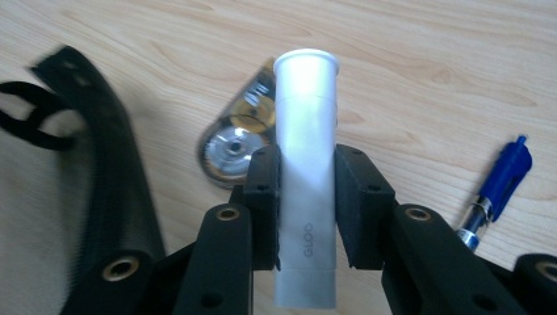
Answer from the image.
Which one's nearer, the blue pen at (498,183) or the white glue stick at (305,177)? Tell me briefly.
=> The white glue stick, I think.
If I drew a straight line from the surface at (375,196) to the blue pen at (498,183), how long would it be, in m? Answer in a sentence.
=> My estimate is 0.121 meters.
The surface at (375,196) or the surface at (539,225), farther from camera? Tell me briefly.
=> The surface at (539,225), I'd say.
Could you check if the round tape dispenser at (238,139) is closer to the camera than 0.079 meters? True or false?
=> false
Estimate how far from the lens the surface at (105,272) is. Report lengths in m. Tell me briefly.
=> 0.057 meters.
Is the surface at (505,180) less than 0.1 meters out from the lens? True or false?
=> false
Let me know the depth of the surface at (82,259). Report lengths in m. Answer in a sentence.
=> It's 0.080 meters away.
